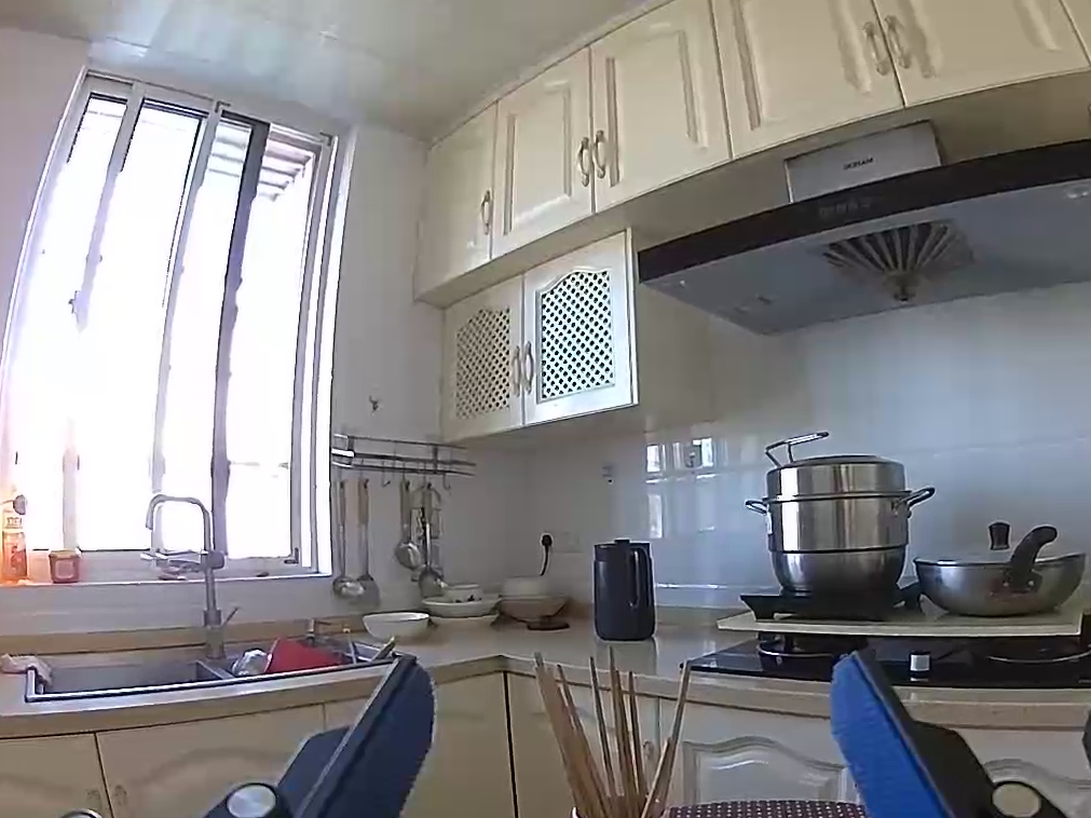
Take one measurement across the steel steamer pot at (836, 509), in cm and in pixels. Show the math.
Physical size: about 27.0 cm
Opposite edges: (803, 593), (856, 455)
Size in the image = sqrt((856 - 803)^2 + (593 - 455)^2) = 148 px
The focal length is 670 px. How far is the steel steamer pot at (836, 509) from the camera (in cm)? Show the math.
Distance from the camera = focal length * physical size / size in the image = 670 * 27.0 / 148 = 122.2 cm
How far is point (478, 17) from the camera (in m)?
1.375
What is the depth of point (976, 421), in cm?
131.1
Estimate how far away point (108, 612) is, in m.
1.159
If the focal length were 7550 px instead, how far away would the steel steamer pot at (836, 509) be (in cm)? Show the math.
Distance from the camera = focal length * physical size / size in the image = 7550 * 27.0 / 148 = 1377.4 cm
